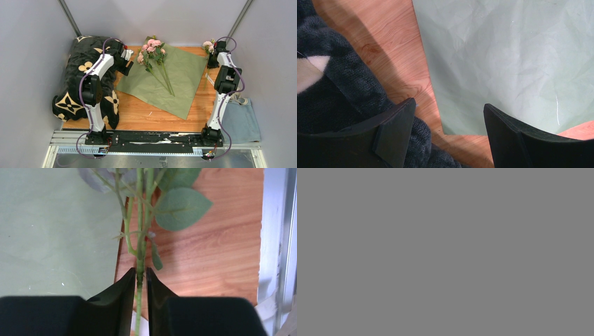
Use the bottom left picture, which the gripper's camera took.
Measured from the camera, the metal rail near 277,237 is 14.4cm away.
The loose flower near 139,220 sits 13.0cm from the camera.
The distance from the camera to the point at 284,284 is 16.4cm.
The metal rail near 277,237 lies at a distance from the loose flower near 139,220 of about 13.4cm.
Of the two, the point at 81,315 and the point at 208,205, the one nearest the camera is the point at 81,315.
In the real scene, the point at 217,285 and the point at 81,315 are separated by 14.8cm, point to point.
